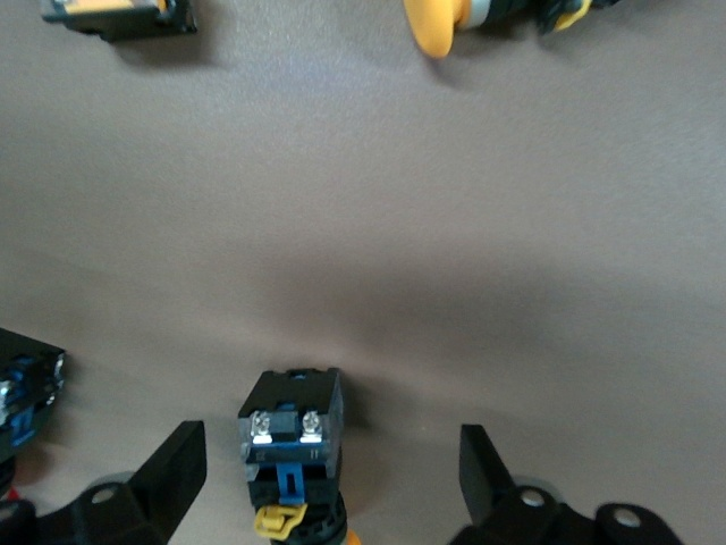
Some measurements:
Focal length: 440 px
Question: the depth at the dark-bodied yellow-capped button near (x=289, y=437), in centimeters? Just the number.
Answer: 14.1

Question: i need the depth for the point at (x=422, y=457)
I need it in centimeters. Just the number.
Answer: 17.8

Question: What depth would a depth sensor at the camera report for the point at (x=42, y=400), in centimeters? Just the number.
Answer: 17.0

